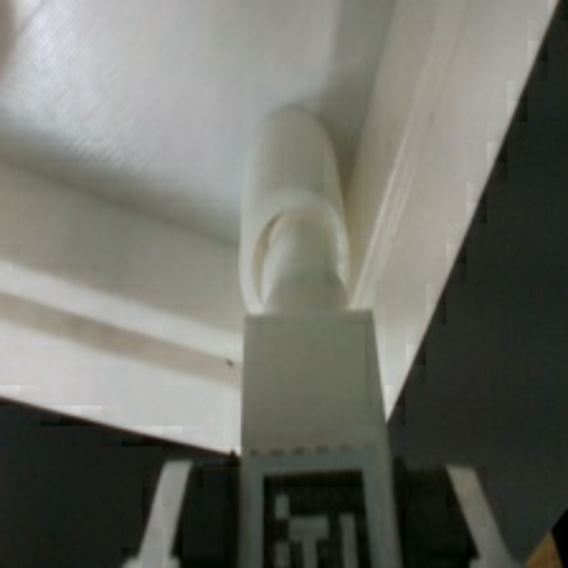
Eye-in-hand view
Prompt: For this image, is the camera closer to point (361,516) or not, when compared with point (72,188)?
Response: yes

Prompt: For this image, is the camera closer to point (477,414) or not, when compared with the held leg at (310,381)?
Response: no

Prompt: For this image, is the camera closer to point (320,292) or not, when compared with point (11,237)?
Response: yes

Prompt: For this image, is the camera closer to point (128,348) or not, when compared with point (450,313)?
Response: yes

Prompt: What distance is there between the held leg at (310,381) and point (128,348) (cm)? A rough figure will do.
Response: 7

